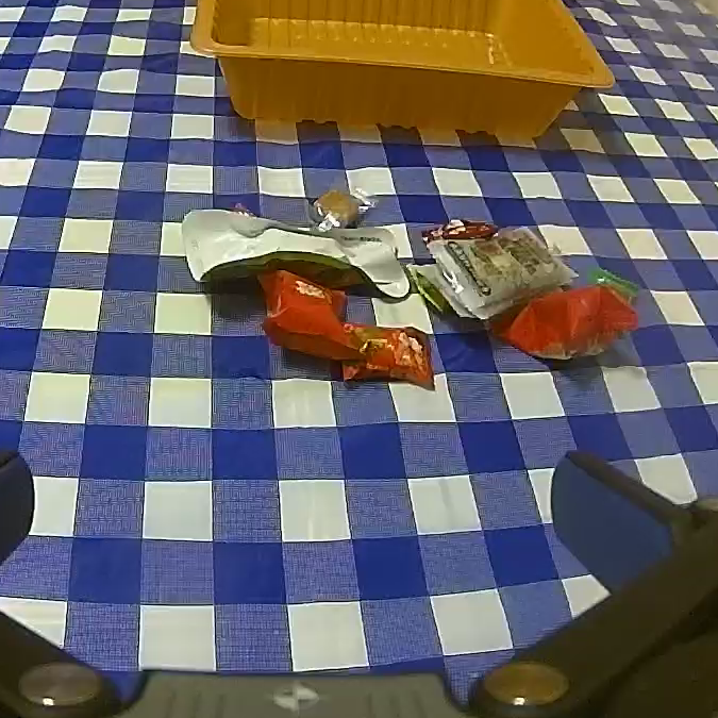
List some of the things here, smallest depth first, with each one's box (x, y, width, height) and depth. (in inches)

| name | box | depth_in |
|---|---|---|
| red snack packet | [258, 270, 103, 92] | 14.0 |
| red snack packet | [491, 286, 146, 74] | 14.1 |
| red snack packet | [343, 324, 91, 65] | 14.4 |
| clear plastic snack packet | [429, 227, 146, 93] | 14.9 |
| white snack wrapper | [182, 208, 229, 92] | 15.7 |
| clear plastic snack packet | [310, 183, 65, 50] | 17.8 |

